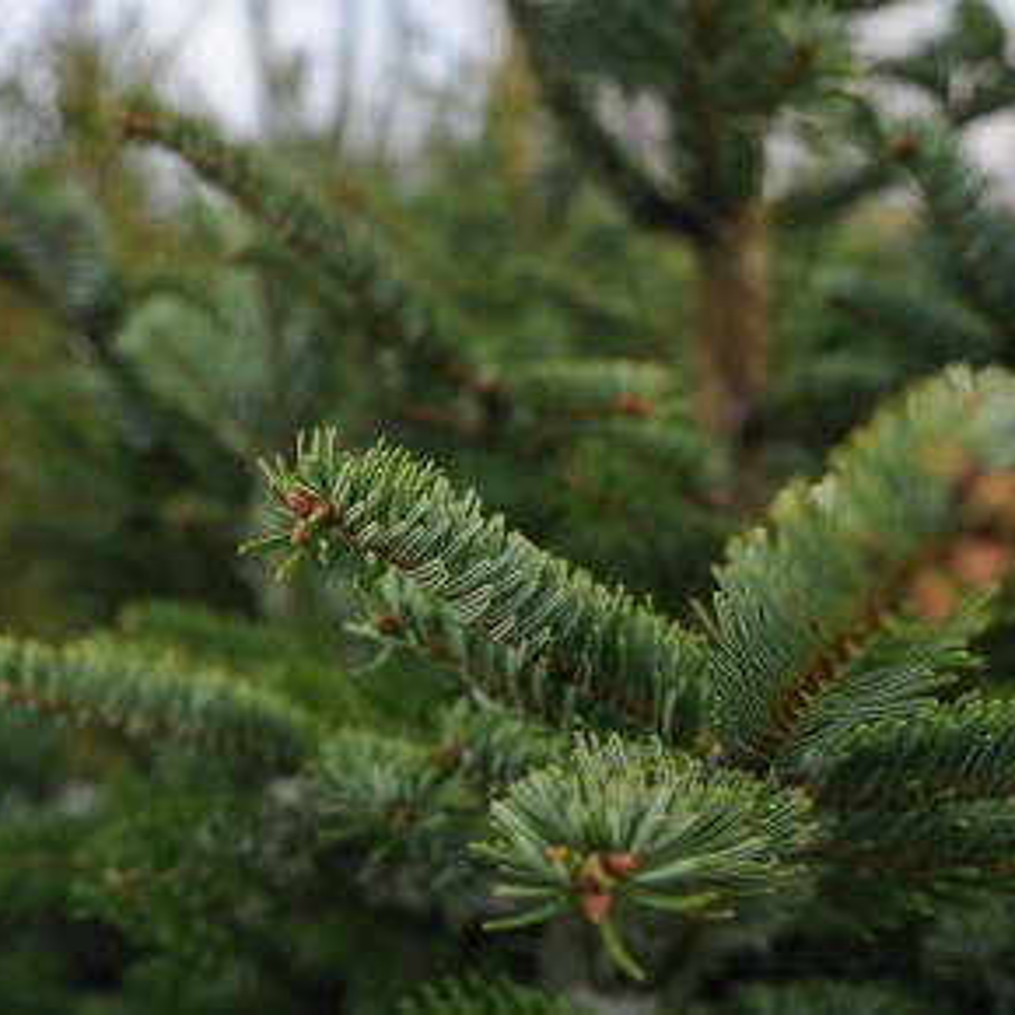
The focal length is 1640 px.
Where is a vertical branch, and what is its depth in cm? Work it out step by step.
Pixel: (736, 351)
Edge pixels: (733, 222), (740, 519)
Size in pixels = sqrt((740 - 733)^2 + (519 - 222)^2) = 297 px
Actual size: about 14.6 cm
Distance = focal length * actual size / size in pixels = 1640 * 14.6 / 297 = 80.6 cm
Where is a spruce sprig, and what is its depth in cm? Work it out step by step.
Pixel: (495, 586)
Edge pixels: (260, 463), (698, 708)
Size in pixels = sqrt((698 - 260)^2 + (708 - 463)^2) = 502 px
Actual size: about 10.4 cm
Distance = focal length * actual size / size in pixels = 1640 * 10.4 / 502 = 34.0 cm
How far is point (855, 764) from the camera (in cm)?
38.9
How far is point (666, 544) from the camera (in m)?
0.58
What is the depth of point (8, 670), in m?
0.47
